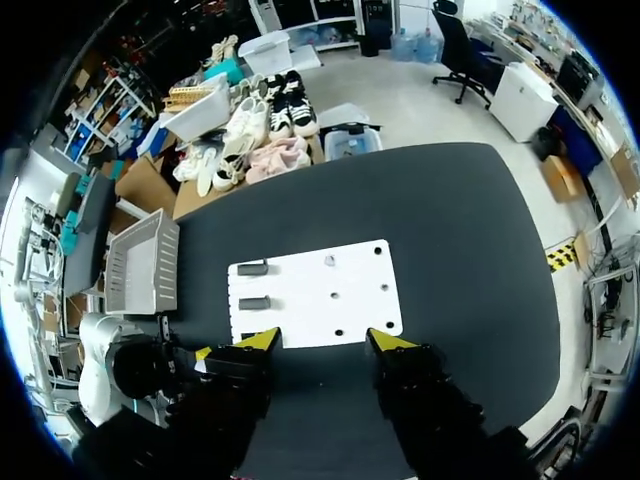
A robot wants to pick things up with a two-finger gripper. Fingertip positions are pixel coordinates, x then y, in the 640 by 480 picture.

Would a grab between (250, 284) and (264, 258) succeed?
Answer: Yes

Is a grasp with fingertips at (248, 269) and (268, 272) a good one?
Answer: No

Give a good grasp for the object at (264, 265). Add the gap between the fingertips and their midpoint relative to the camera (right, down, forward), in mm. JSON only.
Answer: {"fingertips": [[256, 259], [257, 282]], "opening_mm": 41, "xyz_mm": [-121, 35, 364]}

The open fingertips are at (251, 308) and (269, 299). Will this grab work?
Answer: No

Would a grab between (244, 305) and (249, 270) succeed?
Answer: No

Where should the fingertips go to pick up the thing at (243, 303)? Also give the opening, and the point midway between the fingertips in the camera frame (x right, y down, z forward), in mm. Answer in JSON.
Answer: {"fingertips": [[258, 292], [260, 315]], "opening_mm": 41, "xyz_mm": [-112, 92, 346]}

